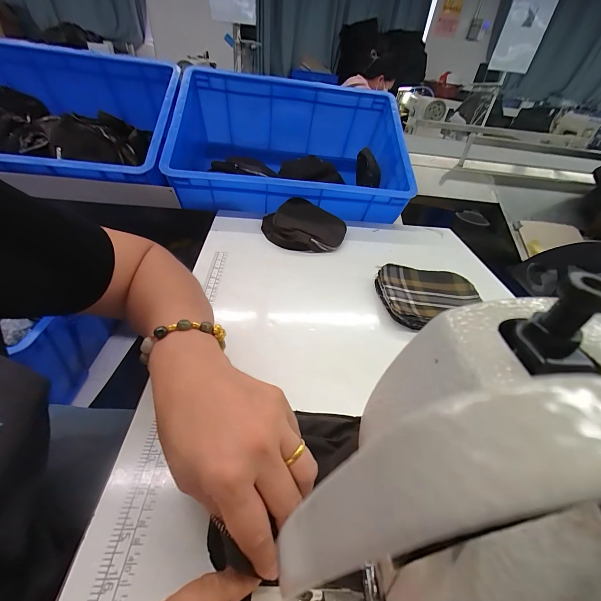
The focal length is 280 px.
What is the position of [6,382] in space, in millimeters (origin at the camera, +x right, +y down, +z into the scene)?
(-222, 62, 215)

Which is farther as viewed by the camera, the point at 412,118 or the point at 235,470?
the point at 412,118

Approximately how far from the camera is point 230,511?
0.539 ft

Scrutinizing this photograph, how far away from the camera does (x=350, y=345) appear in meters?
0.507

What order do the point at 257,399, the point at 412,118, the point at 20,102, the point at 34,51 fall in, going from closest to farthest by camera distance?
the point at 257,399
the point at 34,51
the point at 20,102
the point at 412,118

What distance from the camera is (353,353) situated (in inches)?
19.97

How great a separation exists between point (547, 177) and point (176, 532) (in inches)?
55.96

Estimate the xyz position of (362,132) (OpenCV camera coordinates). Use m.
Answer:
(0.174, -0.473, 0.802)

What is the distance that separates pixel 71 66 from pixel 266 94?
420mm

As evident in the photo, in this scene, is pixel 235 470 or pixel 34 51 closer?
pixel 235 470

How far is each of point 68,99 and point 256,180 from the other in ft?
1.636

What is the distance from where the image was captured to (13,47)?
599 mm

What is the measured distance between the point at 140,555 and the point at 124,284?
0.761 feet

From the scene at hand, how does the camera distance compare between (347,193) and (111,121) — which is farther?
(111,121)

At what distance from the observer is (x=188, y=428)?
0.178 metres

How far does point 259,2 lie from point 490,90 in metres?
1.455

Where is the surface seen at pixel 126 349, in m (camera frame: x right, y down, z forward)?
(-0.445, 0.124, 0.727)

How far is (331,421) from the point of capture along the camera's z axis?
27.2 cm

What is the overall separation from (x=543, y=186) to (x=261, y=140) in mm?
1026

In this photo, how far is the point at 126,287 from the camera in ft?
0.995

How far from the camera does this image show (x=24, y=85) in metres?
0.653

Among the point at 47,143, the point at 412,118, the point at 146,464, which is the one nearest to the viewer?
the point at 146,464

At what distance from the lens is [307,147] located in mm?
863
